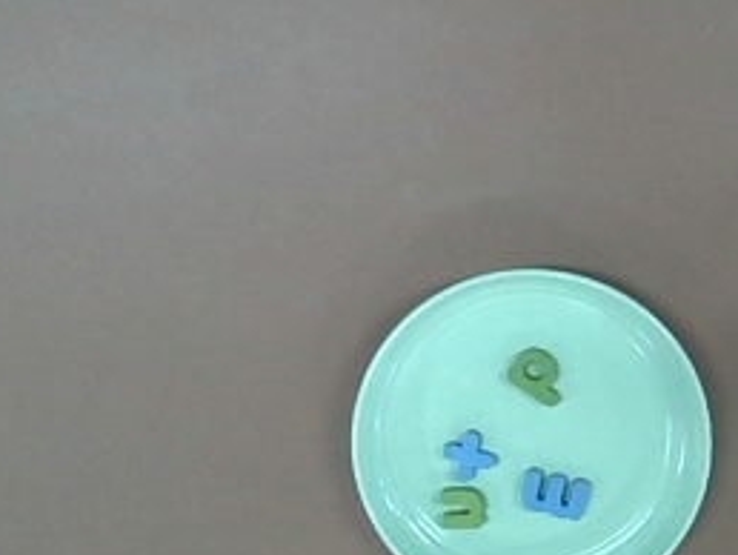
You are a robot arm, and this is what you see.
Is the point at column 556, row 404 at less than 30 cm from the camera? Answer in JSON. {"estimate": false}
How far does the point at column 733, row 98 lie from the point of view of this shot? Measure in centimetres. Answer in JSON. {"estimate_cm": 58.9}
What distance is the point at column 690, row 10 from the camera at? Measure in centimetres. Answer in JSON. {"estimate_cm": 58.6}
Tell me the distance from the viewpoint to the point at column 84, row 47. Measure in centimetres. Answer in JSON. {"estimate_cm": 64.1}
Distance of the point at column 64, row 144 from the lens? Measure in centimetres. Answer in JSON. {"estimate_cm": 65.1}
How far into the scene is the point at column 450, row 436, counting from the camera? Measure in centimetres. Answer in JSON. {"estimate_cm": 63.8}
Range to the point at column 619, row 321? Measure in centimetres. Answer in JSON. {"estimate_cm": 60.8}
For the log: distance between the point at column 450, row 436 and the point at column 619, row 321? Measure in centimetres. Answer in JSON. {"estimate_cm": 11.7}
